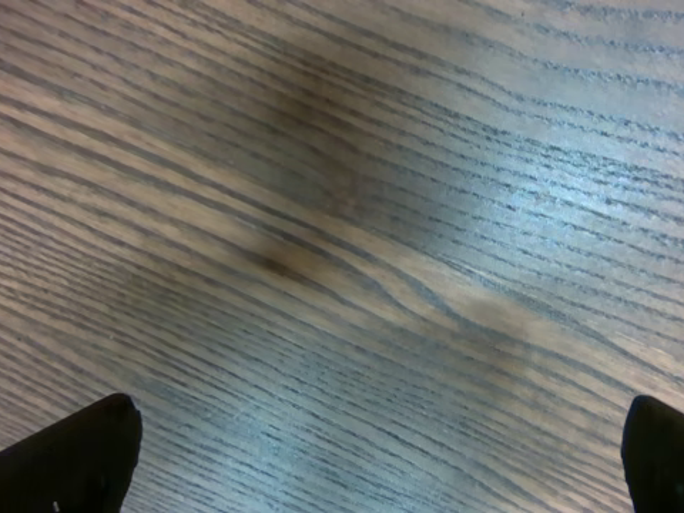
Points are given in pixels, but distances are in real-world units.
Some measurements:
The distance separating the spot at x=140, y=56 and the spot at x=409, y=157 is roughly 83 mm.
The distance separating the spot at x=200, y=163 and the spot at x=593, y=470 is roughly 153 mm.
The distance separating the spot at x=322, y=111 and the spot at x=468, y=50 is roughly 44 mm.
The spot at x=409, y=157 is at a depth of 131 mm.
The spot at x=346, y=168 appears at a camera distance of 134 mm.
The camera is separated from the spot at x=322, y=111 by 133 mm.
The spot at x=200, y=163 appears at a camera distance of 140 mm.
